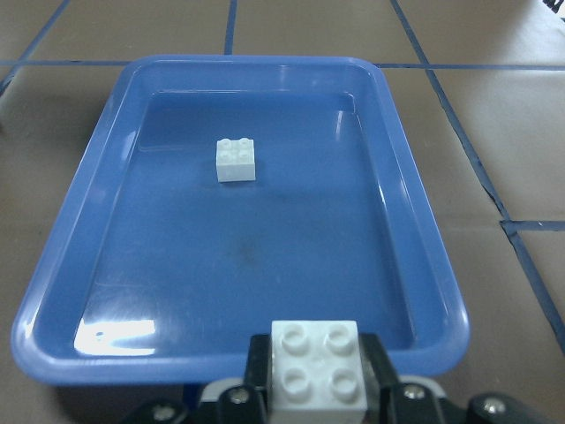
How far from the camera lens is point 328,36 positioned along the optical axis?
1.754 feet

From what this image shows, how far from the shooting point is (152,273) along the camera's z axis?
0.956 feet

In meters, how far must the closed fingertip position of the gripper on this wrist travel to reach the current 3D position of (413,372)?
0.09

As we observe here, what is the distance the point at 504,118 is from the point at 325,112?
7.35 inches

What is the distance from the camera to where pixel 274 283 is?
289mm

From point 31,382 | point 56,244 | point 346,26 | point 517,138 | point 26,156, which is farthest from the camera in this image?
point 346,26

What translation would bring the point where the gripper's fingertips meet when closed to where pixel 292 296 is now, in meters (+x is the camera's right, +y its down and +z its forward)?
(-0.006, 0.000, 0.123)

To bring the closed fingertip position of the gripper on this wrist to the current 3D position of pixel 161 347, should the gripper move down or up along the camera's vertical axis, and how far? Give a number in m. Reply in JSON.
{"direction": "down", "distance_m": 0.027}

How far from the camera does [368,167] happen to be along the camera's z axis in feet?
1.21

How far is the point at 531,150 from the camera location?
0.39 metres

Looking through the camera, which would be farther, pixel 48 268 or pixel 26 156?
pixel 26 156

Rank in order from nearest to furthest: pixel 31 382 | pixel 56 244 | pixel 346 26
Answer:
pixel 31 382, pixel 56 244, pixel 346 26

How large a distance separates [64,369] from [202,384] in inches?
2.92

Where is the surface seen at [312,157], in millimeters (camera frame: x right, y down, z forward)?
(25, -50, 377)

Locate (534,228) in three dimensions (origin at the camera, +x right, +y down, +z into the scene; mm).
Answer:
(201, 13, 330)

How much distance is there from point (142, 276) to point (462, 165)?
291mm

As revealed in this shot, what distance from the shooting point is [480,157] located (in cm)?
38.5

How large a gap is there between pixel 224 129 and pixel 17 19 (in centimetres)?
37.6

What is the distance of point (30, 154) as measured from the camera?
14.65 inches

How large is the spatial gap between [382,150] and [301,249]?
0.12 metres

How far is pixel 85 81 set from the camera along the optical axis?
0.45 metres

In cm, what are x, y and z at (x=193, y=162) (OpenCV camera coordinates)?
(-8.1, -4.4, 36.8)

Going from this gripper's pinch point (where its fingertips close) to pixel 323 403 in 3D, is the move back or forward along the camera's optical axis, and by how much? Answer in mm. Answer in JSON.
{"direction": "back", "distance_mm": 30}

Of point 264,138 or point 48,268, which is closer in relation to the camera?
point 48,268

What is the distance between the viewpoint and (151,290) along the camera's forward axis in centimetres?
28.3

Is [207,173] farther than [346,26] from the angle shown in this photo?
No

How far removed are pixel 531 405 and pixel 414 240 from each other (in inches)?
4.66
